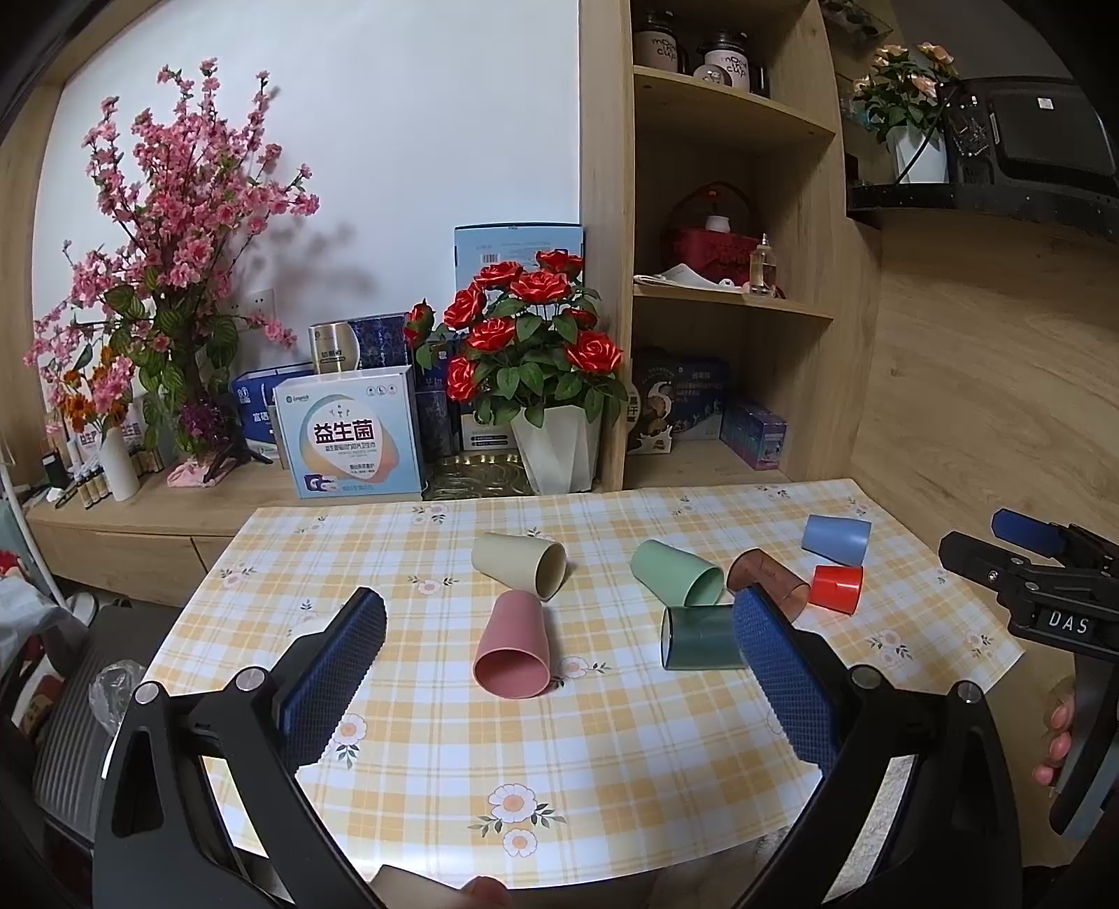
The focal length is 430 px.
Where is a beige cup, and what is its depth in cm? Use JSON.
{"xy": [518, 564], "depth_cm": 48.5}
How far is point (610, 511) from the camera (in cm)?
69.8
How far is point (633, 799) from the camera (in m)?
0.271
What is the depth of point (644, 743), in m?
0.323
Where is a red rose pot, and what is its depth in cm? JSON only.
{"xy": [553, 391], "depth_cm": 62.1}
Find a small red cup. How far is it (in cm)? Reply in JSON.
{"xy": [836, 589], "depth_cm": 43.6}
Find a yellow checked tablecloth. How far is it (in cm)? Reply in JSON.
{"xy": [594, 755], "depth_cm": 31.4}
